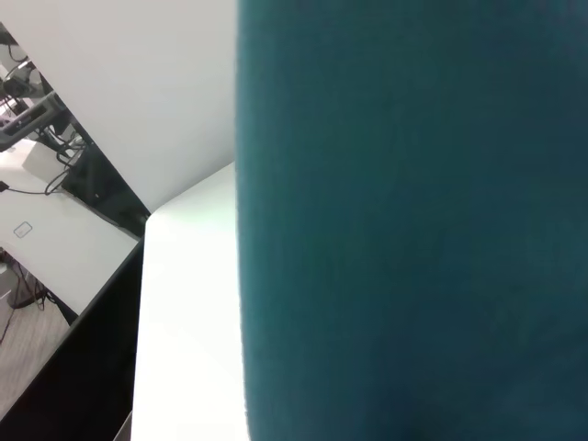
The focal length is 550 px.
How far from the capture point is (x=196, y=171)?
0.73m

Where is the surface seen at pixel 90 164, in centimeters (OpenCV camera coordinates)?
(-58.1, -16.4, 156.2)

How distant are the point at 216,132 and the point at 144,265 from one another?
218 mm

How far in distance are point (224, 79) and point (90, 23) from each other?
0.16m

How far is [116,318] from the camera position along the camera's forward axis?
63.8 cm

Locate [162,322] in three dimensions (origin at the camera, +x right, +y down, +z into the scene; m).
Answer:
(-0.116, 0.083, 0.473)

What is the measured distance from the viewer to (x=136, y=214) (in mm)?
1635

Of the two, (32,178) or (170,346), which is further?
(32,178)

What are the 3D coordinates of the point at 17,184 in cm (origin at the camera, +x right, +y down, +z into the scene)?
(-77.2, -10.8, 154.5)

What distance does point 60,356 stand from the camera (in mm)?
569

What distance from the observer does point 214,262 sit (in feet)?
1.68

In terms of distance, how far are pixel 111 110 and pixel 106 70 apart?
5.0 cm

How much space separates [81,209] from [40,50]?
1.06 m

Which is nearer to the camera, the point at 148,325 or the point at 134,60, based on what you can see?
the point at 148,325

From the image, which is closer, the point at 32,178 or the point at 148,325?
the point at 148,325

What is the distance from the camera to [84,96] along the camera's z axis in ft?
2.17

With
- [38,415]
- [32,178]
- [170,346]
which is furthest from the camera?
[32,178]

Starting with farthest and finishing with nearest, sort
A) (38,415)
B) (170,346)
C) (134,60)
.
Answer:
1. (134,60)
2. (38,415)
3. (170,346)

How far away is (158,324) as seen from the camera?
47.2 cm

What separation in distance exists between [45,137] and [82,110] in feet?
3.23

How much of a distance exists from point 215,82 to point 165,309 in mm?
326

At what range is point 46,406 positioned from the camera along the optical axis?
564mm

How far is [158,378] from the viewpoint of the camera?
41.7 cm
